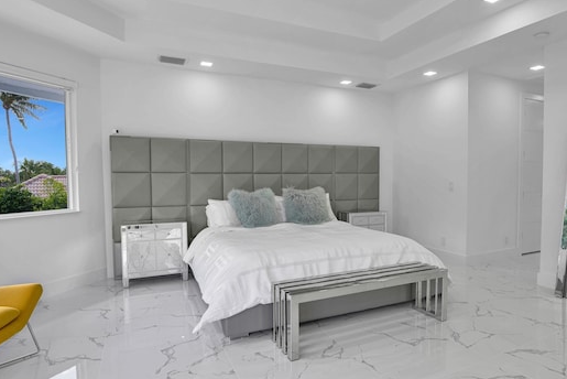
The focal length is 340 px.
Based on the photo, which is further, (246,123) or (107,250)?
(246,123)

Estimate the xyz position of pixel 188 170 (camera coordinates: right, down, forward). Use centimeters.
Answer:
(-120, -24, 414)

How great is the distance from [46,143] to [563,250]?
18.0ft

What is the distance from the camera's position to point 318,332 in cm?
264

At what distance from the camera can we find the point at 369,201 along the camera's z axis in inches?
212

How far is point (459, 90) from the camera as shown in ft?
15.3

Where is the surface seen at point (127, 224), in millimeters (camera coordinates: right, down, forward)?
(-1826, 405, 3768)

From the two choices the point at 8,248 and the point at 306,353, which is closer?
the point at 306,353

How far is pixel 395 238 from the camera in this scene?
10.6 feet

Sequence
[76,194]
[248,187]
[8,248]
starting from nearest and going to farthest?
[8,248], [76,194], [248,187]

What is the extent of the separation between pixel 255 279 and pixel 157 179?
84.5 inches

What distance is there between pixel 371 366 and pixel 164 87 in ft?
12.2

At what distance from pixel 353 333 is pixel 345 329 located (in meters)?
0.08

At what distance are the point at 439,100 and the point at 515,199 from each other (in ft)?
5.90

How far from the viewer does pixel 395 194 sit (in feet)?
18.9

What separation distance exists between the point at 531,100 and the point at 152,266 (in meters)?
5.80

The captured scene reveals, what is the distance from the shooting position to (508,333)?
2.68m

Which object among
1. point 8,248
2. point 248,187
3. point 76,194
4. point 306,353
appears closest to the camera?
point 306,353

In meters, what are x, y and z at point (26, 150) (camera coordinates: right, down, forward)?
(-2.71, -0.41, 3.35)

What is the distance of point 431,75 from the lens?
4.71 meters

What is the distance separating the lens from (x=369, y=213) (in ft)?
16.5

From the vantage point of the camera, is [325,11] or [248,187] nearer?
[325,11]

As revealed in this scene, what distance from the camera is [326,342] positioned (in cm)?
249
